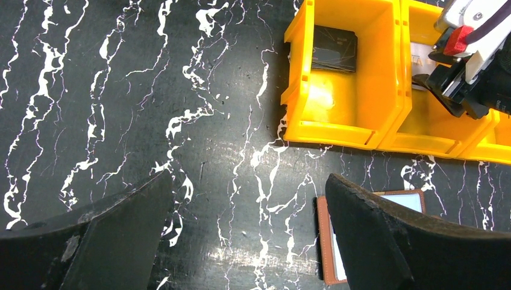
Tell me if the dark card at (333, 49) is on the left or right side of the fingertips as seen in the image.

Right

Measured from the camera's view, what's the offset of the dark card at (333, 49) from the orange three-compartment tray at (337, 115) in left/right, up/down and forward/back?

0.005 metres to the left, 0.089 metres up and 0.000 metres forward

